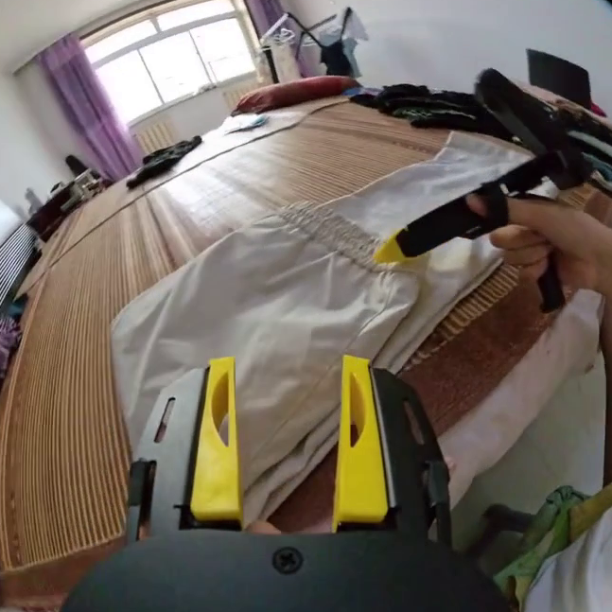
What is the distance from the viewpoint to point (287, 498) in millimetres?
253

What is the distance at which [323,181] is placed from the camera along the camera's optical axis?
0.787m

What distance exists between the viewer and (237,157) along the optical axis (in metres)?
1.193

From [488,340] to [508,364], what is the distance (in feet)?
0.150

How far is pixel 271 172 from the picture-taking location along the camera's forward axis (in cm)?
92.8

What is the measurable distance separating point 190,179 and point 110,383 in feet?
3.498

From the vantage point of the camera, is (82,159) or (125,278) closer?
(125,278)

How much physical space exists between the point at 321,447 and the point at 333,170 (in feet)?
2.697

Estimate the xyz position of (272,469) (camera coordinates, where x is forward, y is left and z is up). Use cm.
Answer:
(26.0, 3.6, -18.2)

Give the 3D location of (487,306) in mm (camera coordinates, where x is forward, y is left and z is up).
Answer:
(374, -288, 10)

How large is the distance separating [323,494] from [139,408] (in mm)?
311

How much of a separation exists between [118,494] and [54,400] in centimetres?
36.2

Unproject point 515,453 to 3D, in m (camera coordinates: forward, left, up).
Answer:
(0.844, -0.944, -0.585)

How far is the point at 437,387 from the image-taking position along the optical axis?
30.7 centimetres

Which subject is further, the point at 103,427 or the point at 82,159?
the point at 82,159

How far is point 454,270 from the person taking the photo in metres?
0.427

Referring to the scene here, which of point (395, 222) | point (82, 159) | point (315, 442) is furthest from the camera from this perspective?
point (82, 159)

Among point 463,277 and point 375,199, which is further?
point 375,199

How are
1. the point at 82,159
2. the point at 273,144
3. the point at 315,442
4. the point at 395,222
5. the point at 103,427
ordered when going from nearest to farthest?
the point at 315,442 → the point at 103,427 → the point at 395,222 → the point at 273,144 → the point at 82,159

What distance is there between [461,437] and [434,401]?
5.9 centimetres

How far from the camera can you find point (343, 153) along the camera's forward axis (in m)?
0.931

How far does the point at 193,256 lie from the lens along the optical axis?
0.657 metres

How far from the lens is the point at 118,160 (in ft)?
13.198
